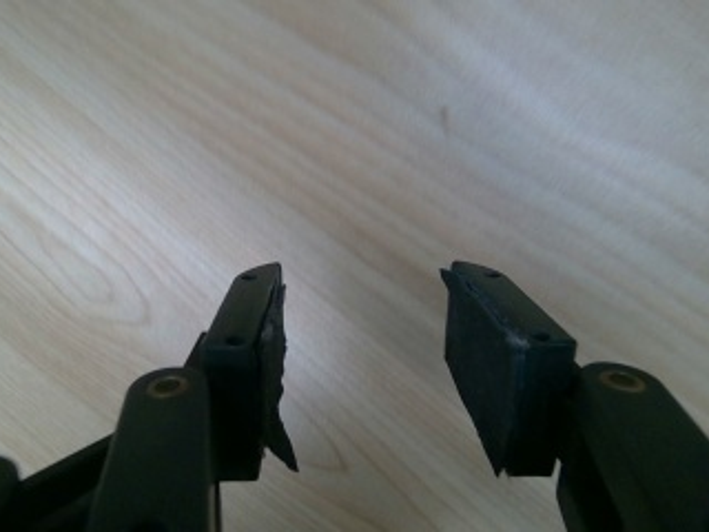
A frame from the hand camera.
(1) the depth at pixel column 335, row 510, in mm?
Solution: 147 mm.
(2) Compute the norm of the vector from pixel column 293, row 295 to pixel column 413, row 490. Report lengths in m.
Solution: 0.069 m.
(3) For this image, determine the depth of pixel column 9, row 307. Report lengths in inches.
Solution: 5.9 in.
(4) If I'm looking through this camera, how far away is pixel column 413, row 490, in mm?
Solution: 146 mm.
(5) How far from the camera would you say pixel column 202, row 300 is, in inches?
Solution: 5.8 in.
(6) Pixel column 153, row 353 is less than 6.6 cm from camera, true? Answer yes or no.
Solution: No.
